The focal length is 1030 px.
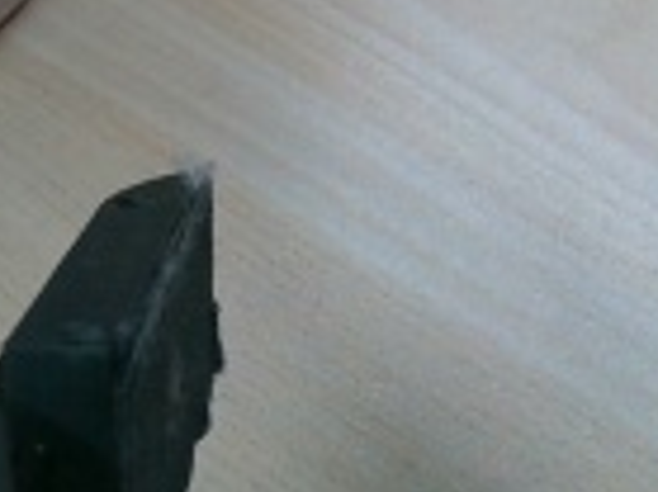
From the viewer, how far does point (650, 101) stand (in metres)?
0.16

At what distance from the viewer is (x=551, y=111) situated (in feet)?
0.54

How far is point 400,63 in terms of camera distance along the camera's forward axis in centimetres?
16.8

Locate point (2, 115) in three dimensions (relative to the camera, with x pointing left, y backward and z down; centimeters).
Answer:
(5.2, -16.6, -2.1)

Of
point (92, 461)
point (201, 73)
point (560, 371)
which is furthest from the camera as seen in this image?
point (201, 73)

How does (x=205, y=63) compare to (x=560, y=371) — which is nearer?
(x=560, y=371)

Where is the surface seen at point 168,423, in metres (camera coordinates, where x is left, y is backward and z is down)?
(0.013, -0.083, 0.014)

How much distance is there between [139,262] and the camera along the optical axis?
0.272 ft

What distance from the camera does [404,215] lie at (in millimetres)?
157

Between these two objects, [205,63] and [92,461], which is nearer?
[92,461]

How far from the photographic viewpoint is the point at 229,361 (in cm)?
14.9

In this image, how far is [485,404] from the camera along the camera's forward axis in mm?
145

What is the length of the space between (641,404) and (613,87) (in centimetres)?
5.2

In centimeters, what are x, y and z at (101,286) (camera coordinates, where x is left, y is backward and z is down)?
(1.7, -8.0, 0.3)

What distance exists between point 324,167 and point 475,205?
24 mm

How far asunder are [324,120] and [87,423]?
0.324ft

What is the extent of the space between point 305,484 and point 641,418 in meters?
0.05

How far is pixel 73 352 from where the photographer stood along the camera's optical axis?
71 millimetres

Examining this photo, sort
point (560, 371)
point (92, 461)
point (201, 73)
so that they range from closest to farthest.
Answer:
point (92, 461)
point (560, 371)
point (201, 73)

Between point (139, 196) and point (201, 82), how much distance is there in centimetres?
7.5

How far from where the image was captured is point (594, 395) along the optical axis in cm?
14.5

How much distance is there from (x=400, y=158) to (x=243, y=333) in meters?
0.04
